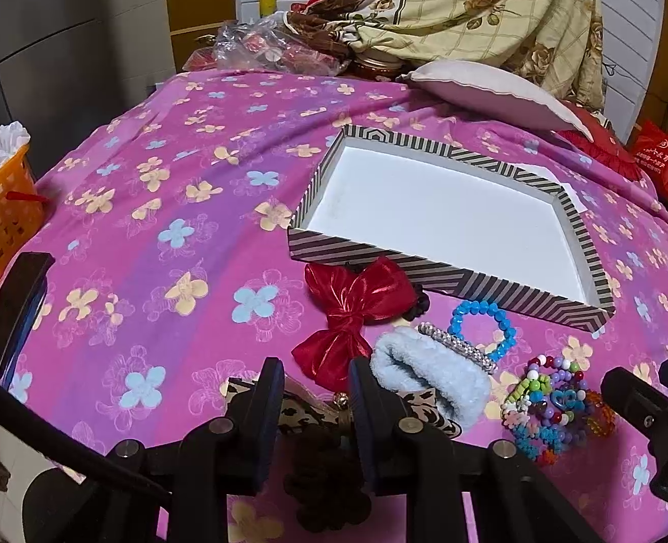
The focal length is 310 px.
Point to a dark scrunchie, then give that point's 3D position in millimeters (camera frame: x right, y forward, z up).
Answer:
[323,484], at (-4, 137, -112)

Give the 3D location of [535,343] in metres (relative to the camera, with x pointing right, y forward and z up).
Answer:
(0.182, 0.233, -0.061)

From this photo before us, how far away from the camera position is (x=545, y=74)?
2.378 ft

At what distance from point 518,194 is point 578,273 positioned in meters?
0.146

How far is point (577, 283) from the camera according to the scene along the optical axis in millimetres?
283

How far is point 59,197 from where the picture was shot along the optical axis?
0.338 metres

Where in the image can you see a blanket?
(470, 1)

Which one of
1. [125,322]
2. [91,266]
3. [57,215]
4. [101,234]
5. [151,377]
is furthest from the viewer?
[57,215]

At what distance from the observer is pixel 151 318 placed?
0.225m

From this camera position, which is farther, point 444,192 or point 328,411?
point 444,192

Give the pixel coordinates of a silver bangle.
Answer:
(458, 347)

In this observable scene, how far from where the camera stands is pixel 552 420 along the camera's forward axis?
0.173 m

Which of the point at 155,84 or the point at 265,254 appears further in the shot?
the point at 155,84

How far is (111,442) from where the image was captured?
15.5cm

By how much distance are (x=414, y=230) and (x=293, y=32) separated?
822 mm

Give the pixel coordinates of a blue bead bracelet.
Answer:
(486, 326)

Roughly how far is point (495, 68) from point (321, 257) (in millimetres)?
615

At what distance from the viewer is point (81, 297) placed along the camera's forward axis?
0.758 ft

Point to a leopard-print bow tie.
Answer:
[302, 413]

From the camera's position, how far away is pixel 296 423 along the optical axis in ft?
0.540

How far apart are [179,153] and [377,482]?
0.474 metres

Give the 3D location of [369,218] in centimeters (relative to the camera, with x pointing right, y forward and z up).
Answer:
(3.7, 31.7, 5.4)

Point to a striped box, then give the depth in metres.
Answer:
[450, 273], 0.236 metres
